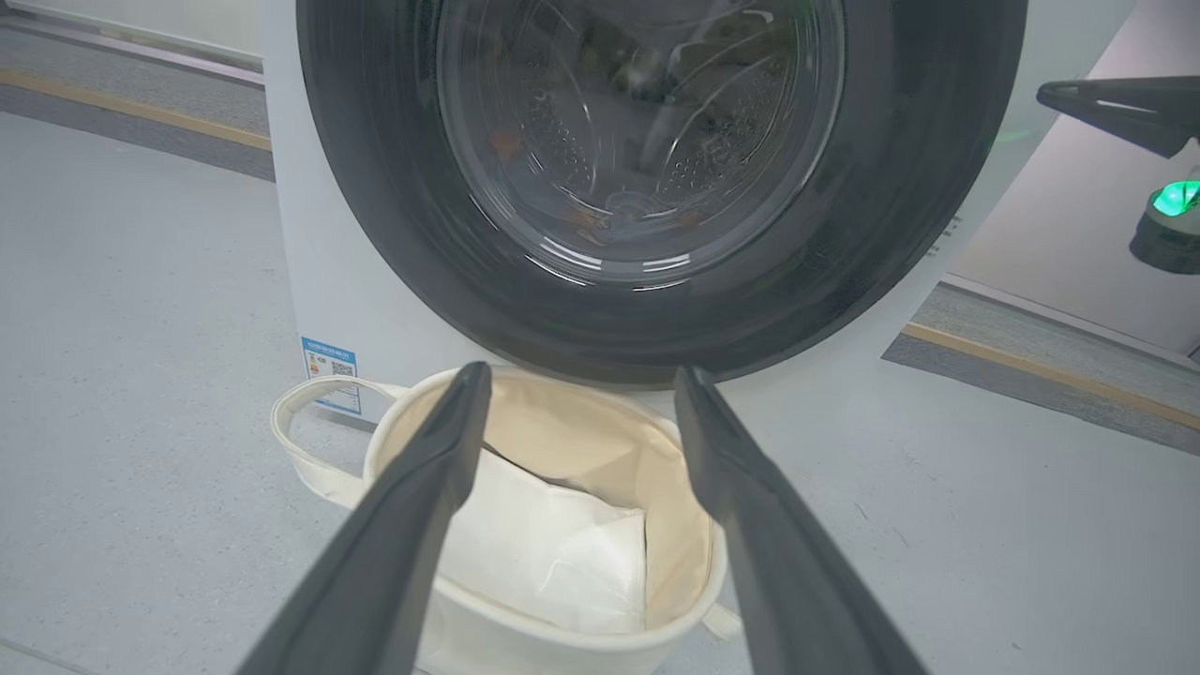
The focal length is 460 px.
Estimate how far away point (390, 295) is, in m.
0.48
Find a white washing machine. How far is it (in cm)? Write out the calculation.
Position in the image: (522, 249)
Edges: (280, 205), (993, 205)
Size in pixels = 993 − 280 = 713 px
Real size ≈ 61.6 cm
Depth = focal length × real size ÷ size in pixels = 460 × 61.6 ÷ 713 = 39.7 cm
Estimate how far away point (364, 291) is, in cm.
47.8
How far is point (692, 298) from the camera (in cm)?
40.5
